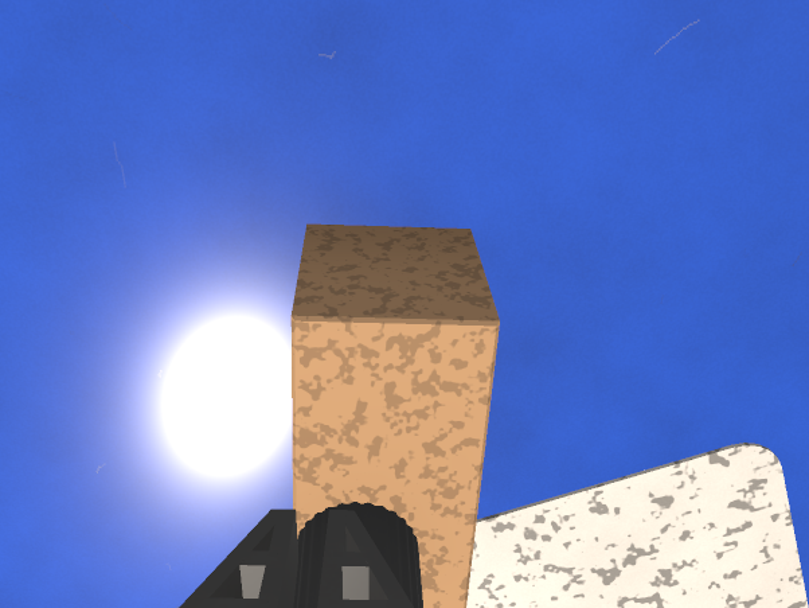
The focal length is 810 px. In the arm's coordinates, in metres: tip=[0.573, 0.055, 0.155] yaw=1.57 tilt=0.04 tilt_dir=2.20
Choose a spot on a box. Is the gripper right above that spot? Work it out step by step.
Box: pixel (395, 385)
Going straight down, the gripper lands at: (329, 333)
Gap right in the image: about 0.014 m
Gap up in the image: about -0.013 m
Image right, in the arm's axes = (cos(yaw), sin(yaw)) = (cos(1.57), sin(1.57)) = (0.001, 1.000)
Image up, in the arm's axes = (-sin(yaw), cos(yaw)) = (-1.000, 0.001)
Move = gap right * image right + gap up * image up = 0.014 * (0.001, 1.000) + (-0.013) * (-1.000, 0.001) = (0.013, 0.014) m
New position = tip + move = (0.573, 0.055) + (0.013, 0.014) = (0.586, 0.069) m
Length of the move = sqrt(0.013^2 + 0.014^2) = 0.019 m
Lined up (within 0.02 m)? 0.019 < 0.02, so yes
